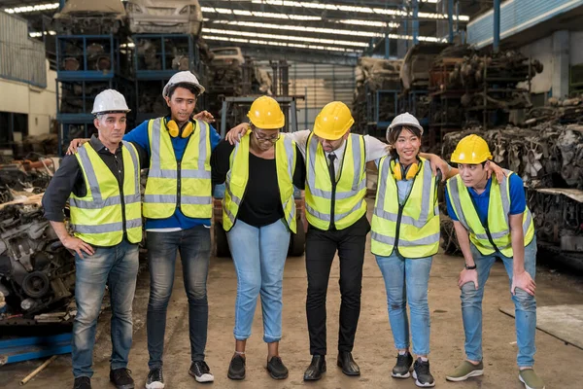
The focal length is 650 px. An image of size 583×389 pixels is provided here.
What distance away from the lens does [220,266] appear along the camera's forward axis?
8.52 m

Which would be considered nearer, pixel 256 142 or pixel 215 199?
pixel 256 142

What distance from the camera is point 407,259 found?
420 centimetres

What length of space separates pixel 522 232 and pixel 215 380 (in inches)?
88.1

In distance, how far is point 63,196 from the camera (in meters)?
3.86

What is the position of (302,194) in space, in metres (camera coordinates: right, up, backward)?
(0.15, -0.01, -8.67)

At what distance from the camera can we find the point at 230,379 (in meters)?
4.45

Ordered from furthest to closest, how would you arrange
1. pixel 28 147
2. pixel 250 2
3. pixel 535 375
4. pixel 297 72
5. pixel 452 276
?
pixel 297 72
pixel 250 2
pixel 28 147
pixel 452 276
pixel 535 375

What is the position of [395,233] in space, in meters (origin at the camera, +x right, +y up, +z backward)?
(0.67, -0.25, -4.20)

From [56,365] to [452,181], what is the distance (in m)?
3.10

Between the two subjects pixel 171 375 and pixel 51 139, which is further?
pixel 51 139

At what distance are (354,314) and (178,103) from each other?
181cm

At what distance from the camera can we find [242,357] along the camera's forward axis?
177 inches

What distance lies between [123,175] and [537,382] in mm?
2930

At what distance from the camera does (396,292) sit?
14.0 ft

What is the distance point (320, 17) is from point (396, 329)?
24.7 metres

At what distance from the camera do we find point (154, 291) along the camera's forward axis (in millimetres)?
4160

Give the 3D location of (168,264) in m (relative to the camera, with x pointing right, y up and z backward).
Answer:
(-0.78, -0.44, -4.16)

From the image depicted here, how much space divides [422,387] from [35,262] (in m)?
2.98

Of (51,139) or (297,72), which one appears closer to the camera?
(51,139)

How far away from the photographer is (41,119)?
1073 inches

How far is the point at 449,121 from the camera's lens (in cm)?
1516

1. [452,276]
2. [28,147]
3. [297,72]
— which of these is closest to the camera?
[452,276]
